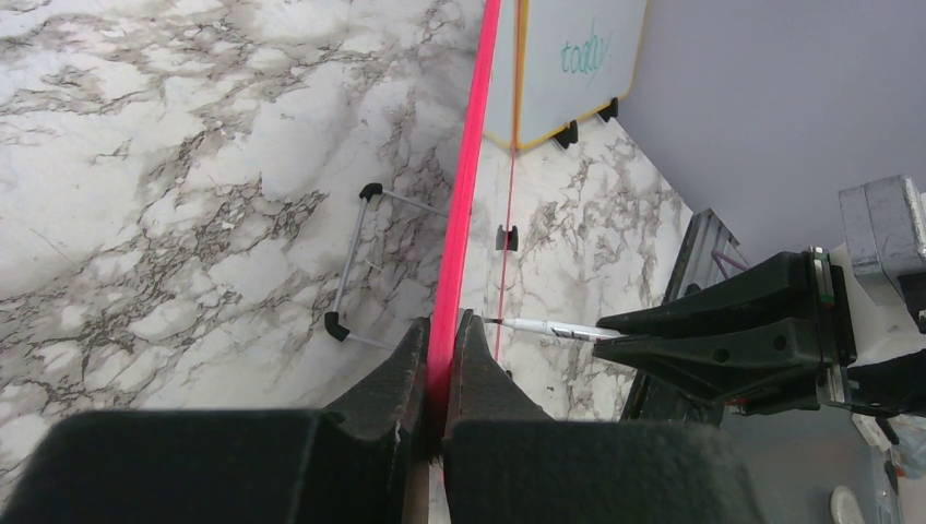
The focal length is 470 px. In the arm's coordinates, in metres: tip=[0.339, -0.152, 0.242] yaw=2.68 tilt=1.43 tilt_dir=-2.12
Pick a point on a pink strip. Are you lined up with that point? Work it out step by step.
Pink strip: pixel (464, 186)
Where the gripper would land, going straight down: (278, 441)
Error right in the picture ≈ -0.012 m (as if seen from straight overhead; perspective puts the point's pixel right of the landing spot)
Error up in the picture ≈ 0.030 m
Picture right, in the arm's axes = (cos(yaw), sin(yaw)) = (cos(2.68), sin(2.68)) = (-0.895, 0.445)
Picture up, in the arm's axes = (-sin(yaw), cos(yaw)) = (-0.445, -0.895)
Move = error right × picture right + error up × picture up = -0.012 × (-0.895, 0.445) + 0.030 × (-0.445, -0.895) = (-0.003, -0.032) m
Goal = tip + move = (0.339, -0.152) + (-0.003, -0.032) = (0.336, -0.184) m
Length of the move = √((-0.003)² + (-0.032)²) = 0.032 m
Lined up (within 0.02 m)? 0.032 ≥ 0.02, so no
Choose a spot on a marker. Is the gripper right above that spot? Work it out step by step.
Marker: pixel (560, 330)
Where the gripper would land, going straight down: (278, 441)
Error right in the picture ≈ 0.136 m
Error up in the picture ≈ 0.061 m
Picture right, in the arm's axes = (cos(yaw), sin(yaw)) = (cos(2.68), sin(2.68)) = (-0.895, 0.445)
Picture up, in the arm's axes = (-sin(yaw), cos(yaw)) = (-0.445, -0.895)
Move = error right × picture right + error up × picture up = 0.136 × (-0.895, 0.445) + 0.061 × (-0.445, -0.895) = (-0.149, 0.006) m
Goal = tip + move = (0.339, -0.152) + (-0.149, 0.006) = (0.190, -0.146) m
Length of the move = √((-0.149)² + 0.006²) = 0.149 m
Lined up (within 0.02 m)? 0.149 ≥ 0.02, so no
